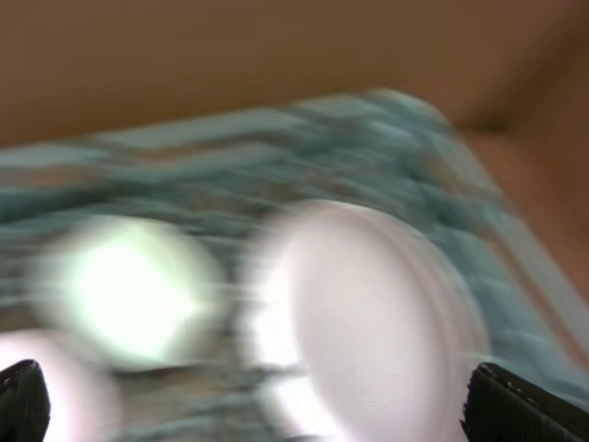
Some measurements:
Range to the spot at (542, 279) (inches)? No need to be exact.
About 16 inches.
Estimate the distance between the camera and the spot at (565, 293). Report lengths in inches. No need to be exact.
I'd say 16 inches.
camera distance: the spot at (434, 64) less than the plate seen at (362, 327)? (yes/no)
no
